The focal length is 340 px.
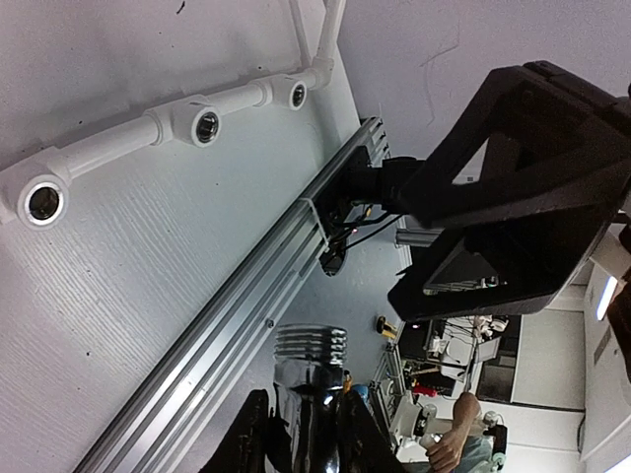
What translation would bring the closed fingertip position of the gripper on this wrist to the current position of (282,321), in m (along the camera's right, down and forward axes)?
(-0.034, 0.074, 0.358)

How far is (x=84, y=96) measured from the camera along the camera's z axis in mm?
220

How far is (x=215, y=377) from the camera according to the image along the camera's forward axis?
348mm

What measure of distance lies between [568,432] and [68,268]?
5.161m

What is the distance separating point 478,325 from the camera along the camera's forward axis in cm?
250.4

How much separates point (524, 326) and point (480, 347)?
9.342 ft

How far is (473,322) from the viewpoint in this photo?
2.552 metres

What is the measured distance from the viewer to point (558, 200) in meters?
0.084

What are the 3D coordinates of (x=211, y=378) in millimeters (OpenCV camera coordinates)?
(-108, 167, 343)

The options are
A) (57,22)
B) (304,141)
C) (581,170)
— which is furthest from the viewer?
(304,141)

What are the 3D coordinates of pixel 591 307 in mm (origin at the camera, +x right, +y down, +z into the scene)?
(4159, 1136, 3607)

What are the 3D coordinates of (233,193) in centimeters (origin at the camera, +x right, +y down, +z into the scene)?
(-8.5, -4.2, 37.7)

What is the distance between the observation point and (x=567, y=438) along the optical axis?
9.265 ft

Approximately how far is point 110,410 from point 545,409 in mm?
5091

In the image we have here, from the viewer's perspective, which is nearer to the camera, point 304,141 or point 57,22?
point 57,22

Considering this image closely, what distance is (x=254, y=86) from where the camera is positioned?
363 millimetres

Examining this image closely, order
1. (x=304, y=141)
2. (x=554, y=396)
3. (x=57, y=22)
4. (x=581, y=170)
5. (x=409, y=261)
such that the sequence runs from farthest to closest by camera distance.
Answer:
(x=554, y=396) > (x=409, y=261) > (x=304, y=141) > (x=57, y=22) > (x=581, y=170)

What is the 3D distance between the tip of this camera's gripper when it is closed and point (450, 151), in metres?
0.087

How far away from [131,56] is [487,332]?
2965 millimetres

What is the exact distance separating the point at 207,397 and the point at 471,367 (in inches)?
96.46

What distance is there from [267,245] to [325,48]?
30.1 cm

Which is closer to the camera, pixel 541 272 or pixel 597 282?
pixel 541 272

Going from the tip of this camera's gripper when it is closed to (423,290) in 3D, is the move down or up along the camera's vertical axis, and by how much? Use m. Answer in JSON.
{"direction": "up", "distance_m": 0.027}

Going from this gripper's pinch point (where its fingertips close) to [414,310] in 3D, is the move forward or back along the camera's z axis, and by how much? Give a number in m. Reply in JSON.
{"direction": "forward", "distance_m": 0.034}

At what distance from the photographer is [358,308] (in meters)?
0.655

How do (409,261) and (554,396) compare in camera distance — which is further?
(554,396)

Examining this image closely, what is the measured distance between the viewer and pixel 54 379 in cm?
20.4
